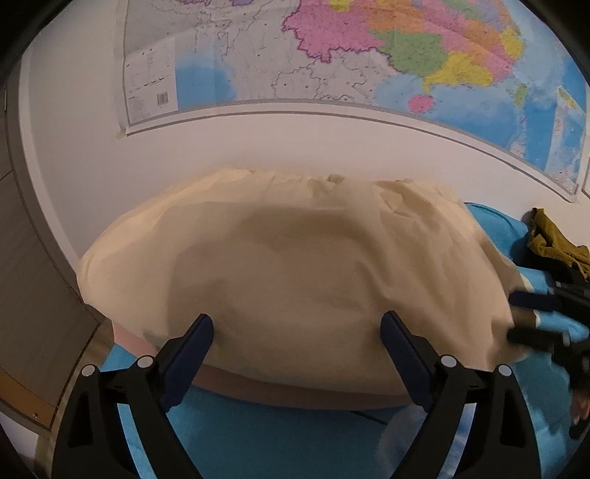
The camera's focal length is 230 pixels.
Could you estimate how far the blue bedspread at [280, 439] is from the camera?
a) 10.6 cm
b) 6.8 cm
a) 10.6 cm
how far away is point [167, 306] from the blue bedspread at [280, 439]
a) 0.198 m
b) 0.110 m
b) 0.110 m
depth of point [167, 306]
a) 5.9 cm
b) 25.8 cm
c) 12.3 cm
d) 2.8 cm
c) 12.3 cm
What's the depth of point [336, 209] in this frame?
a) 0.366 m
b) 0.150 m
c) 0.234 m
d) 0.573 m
b) 0.150 m
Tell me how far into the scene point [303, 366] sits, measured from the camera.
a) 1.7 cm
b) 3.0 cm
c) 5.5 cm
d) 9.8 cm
d) 9.8 cm
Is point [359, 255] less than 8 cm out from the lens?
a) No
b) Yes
a) No
